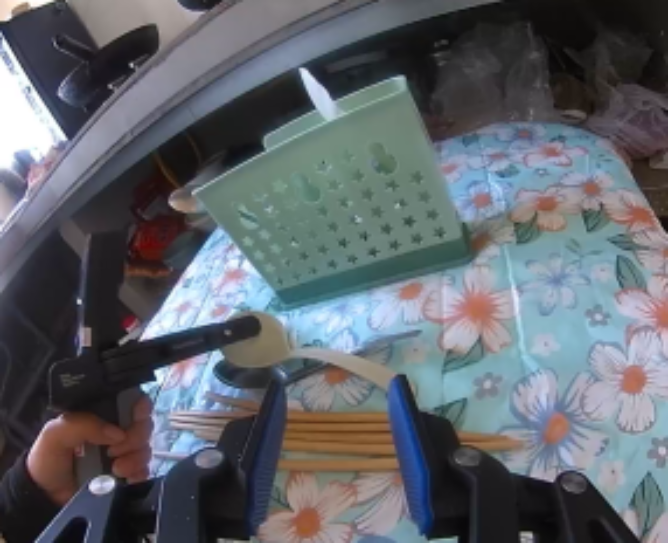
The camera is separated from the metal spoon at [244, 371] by 0.280 meters.
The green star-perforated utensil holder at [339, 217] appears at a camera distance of 0.271 meters.
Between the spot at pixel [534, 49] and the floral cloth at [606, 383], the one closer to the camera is the floral cloth at [606, 383].
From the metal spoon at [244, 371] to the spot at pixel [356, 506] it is 0.148 meters.
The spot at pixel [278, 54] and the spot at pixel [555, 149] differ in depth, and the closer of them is the spot at pixel [555, 149].
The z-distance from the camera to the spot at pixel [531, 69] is 0.441 meters.
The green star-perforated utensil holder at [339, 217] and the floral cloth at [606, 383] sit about 0.213 meters from each other.
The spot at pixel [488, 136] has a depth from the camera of 0.401 meters.
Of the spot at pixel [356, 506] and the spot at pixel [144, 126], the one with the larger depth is the spot at pixel [144, 126].
